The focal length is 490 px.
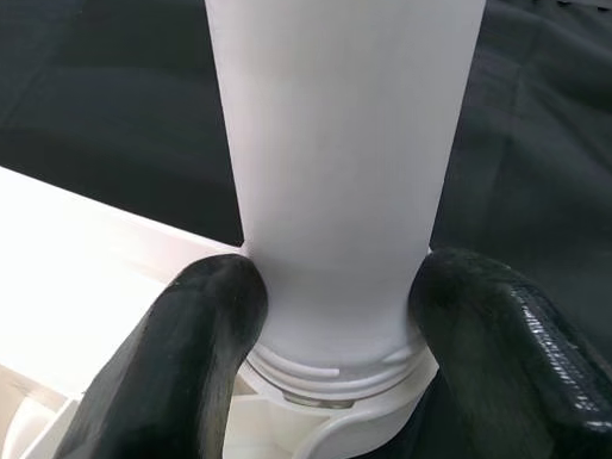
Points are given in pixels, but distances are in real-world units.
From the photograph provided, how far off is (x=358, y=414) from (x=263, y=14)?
0.079 m

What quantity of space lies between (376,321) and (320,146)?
0.040m

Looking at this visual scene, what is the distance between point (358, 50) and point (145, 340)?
0.048 meters

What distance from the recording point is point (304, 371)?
0.102m

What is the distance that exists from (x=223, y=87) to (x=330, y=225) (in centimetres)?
2.9

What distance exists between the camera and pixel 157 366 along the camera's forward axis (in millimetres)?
61

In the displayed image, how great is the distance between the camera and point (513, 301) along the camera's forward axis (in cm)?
6.9

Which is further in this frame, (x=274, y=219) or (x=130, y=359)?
(x=274, y=219)

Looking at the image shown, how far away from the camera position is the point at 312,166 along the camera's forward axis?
0.075 meters

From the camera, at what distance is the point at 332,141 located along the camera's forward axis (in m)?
0.072

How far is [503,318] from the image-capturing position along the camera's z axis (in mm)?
68

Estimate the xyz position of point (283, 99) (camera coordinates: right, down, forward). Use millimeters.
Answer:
(-3, -19, 71)

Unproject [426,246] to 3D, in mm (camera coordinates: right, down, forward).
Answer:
(23, 3, 94)

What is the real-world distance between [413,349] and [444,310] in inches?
0.96

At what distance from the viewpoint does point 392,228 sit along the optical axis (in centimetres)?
8.4

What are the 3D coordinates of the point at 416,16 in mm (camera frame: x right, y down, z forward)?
(14, -28, 65)

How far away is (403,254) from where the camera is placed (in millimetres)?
89

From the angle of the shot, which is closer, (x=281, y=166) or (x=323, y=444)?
(x=281, y=166)

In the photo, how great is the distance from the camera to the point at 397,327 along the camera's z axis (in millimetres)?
99
